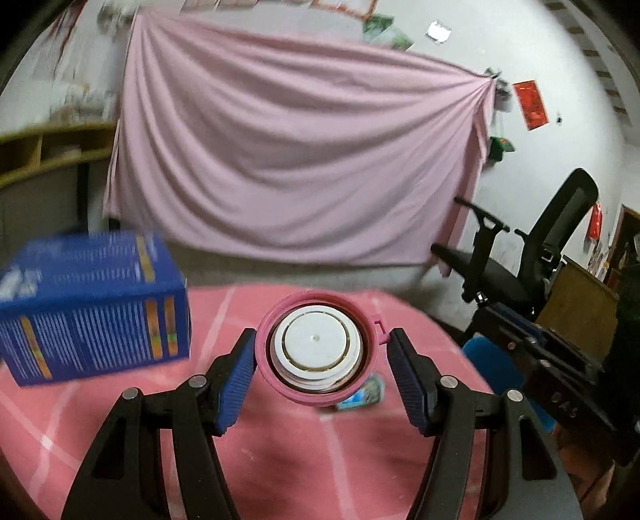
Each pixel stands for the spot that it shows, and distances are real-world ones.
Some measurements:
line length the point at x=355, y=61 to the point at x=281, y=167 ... 568 millimetres
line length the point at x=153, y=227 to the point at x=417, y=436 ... 1147 millimetres
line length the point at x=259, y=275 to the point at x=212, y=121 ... 742 millimetres
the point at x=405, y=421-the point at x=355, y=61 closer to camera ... The point at x=405, y=421
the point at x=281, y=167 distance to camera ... 920 millimetres
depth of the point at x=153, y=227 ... 890 millimetres
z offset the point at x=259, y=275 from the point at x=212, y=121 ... 412 millimetres
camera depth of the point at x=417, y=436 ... 161 millimetres
